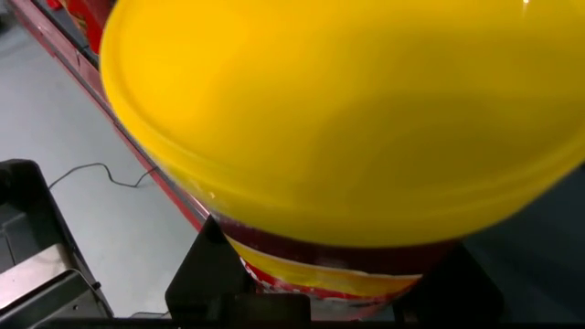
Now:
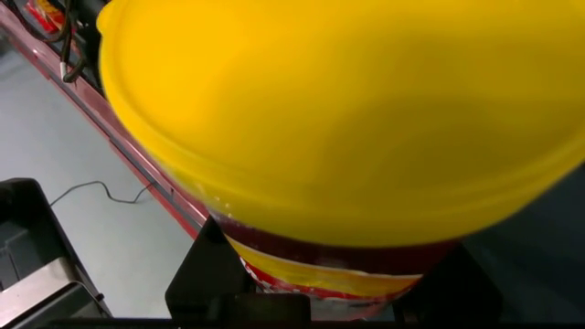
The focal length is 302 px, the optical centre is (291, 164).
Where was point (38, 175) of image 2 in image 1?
[39, 155]
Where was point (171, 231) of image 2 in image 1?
[171, 218]
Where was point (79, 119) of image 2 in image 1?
[82, 99]
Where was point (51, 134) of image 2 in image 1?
[54, 114]
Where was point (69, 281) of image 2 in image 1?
[65, 268]
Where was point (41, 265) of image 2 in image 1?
[38, 250]
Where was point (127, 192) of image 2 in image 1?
[129, 176]
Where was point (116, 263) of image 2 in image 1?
[115, 247]
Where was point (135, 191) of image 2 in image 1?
[137, 175]
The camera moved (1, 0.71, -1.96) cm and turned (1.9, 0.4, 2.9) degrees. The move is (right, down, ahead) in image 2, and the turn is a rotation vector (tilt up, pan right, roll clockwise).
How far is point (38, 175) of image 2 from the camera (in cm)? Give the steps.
Match in image 1: (39, 155)
Lens distortion: small
Corrected for the turn = (39, 155) rotated by (-1.9, -0.4, -2.9) degrees = (35, 178)
Shift in x = 35 - 38 = -3 px, too small to triangulate
Depth by eye ≈ 152.6 cm
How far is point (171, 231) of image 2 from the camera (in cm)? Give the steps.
Match in image 1: (171, 218)
Lens distortion: small
Corrected for the turn = (171, 218) rotated by (-1.9, -0.4, -2.9) degrees = (171, 235)
Shift in y = 235 - 231 = 4 px, too small to triangulate
Depth by eye ≈ 128.4 cm
